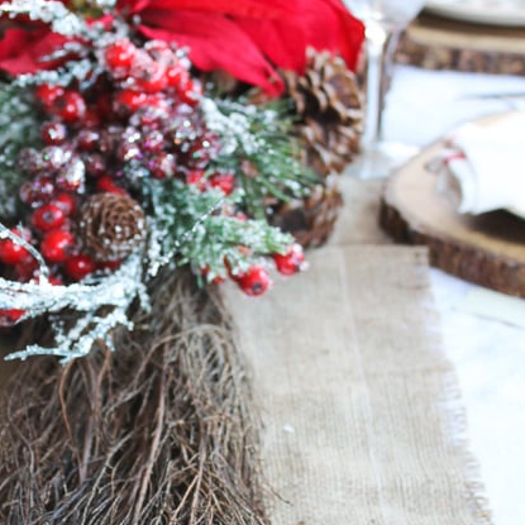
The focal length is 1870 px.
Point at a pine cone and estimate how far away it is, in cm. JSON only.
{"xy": [327, 111], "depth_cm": 102.0}
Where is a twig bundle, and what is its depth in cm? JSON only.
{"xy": [124, 515], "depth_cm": 77.5}
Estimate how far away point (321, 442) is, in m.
0.87
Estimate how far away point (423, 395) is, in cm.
89.8
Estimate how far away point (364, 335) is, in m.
0.95
